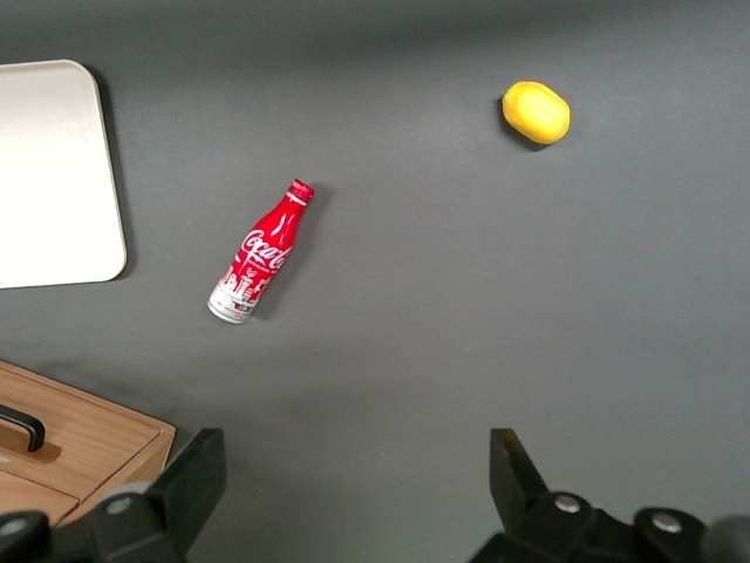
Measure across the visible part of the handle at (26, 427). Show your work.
Actual size ≈ 5.5 cm
Opposite edges: (8, 407), (42, 444)
Size in the image = √((42 - 8)² + (444 - 407)²) = 50 px
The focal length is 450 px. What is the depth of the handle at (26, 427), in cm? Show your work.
Depth = focal length × actual size / size in the image = 450 × 5.5 / 50 = 49.5 cm
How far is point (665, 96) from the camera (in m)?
0.530
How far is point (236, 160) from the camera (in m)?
0.558
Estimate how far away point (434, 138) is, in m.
0.546
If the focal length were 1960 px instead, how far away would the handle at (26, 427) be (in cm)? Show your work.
Depth = focal length × actual size / size in the image = 1960 × 5.5 / 50 = 215.6 cm
